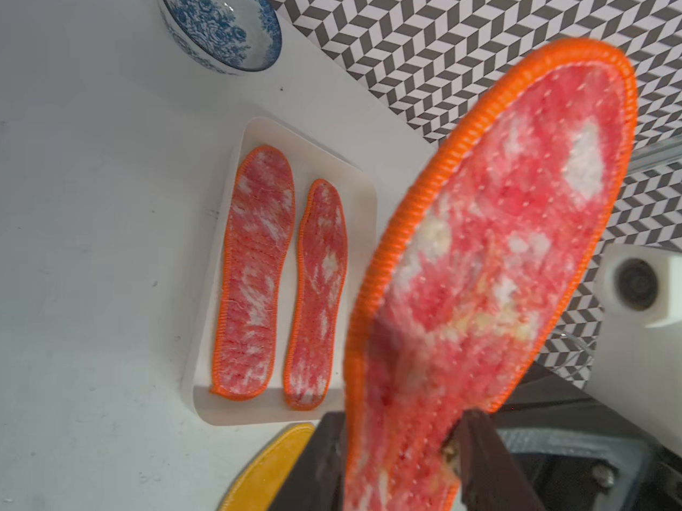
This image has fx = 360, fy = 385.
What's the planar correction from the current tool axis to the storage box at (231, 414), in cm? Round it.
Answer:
13 cm to the left and 21 cm down.
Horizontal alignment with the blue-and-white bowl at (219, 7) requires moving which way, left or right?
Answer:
Left.
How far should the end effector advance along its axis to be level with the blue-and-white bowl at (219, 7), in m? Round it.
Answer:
0.39 m.
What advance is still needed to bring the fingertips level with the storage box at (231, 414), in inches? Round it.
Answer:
6 in.
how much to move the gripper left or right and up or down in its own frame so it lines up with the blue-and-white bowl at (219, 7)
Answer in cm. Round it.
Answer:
18 cm to the left and 10 cm up.
